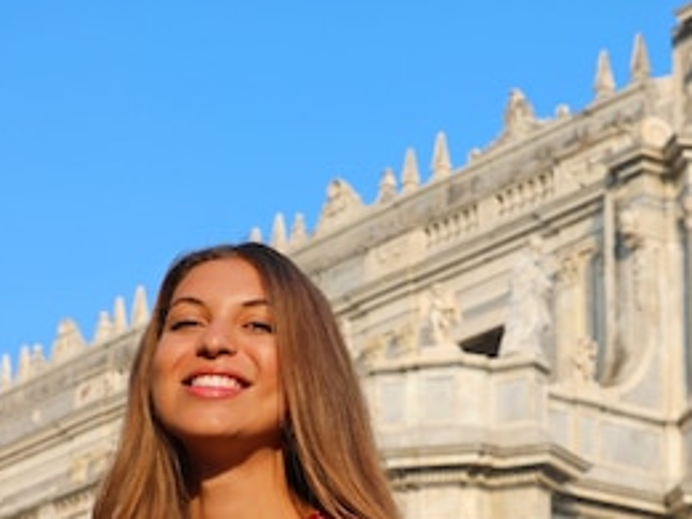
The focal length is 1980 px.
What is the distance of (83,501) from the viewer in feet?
90.9

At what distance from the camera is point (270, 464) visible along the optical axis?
3.25m

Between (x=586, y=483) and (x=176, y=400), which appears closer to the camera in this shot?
(x=176, y=400)

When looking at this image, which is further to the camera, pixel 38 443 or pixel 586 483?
pixel 38 443

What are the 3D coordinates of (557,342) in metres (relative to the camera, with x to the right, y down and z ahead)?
(2.95, 1.15, 27.57)

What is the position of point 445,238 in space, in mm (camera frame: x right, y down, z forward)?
(1501, -318, 29798)

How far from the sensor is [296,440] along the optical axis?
3.15 m

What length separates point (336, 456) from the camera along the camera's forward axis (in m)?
3.12

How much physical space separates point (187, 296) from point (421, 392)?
20089mm

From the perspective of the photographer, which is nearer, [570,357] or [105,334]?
[570,357]

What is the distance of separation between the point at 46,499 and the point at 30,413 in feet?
37.5

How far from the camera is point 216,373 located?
3.23 metres

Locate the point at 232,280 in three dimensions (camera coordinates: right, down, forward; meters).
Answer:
(-0.19, 0.04, 3.33)

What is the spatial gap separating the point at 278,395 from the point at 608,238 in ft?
78.4

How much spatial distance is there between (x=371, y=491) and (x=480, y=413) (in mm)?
20295

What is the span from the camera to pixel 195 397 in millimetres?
3232

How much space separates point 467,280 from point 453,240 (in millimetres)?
771

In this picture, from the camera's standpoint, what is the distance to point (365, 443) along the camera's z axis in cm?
319

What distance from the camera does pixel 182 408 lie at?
3.23m

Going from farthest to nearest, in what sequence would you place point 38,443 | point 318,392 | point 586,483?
point 38,443, point 586,483, point 318,392

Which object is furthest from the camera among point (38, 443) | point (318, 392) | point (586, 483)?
point (38, 443)

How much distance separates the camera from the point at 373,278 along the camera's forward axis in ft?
101

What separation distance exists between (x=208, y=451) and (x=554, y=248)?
25.0 m
